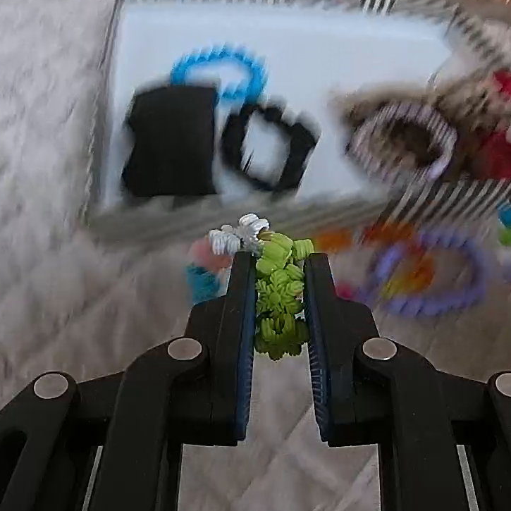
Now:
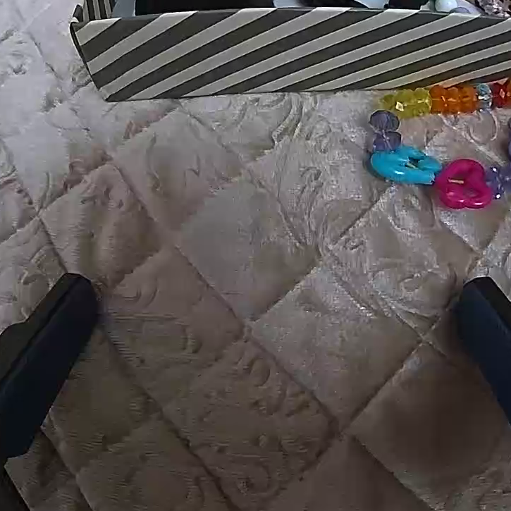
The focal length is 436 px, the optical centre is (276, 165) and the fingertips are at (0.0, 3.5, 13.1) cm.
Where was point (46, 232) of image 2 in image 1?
[74, 340]
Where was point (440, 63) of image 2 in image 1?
[326, 221]
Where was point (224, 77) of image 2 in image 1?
[185, 233]
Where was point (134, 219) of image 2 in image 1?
[136, 329]
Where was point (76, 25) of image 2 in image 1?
[89, 208]
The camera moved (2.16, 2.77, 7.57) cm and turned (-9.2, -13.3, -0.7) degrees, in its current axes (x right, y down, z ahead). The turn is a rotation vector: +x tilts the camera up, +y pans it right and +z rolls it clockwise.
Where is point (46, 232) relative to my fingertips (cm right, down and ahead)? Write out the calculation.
Same point in image 1: (74, 340)
Lens distortion: too large to triangulate
Estimated depth ≈ 11.7 cm
Right of the camera ≈ -6.9 cm
Down from the camera ≈ 2.0 cm
Offset = (right, down, depth) - fingertips = (-6.9, 2.0, 11.7) - (0.0, 3.5, 13.1) = (-6.9, -1.5, -1.4) cm
Between the fingers? no
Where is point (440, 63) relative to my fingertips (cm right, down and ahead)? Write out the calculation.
Same point in image 1: (326, 221)
Lens distortion: too large to triangulate
Estimated depth ≈ 13.3 cm
Right of the camera ≈ 5.4 cm
Down from the camera ≈ -3.3 cm
Offset = (right, down, depth) - fingertips = (5.4, -3.3, 13.3) - (0.0, 3.5, 13.1) = (5.4, -6.8, 0.2) cm
Between the fingers? no
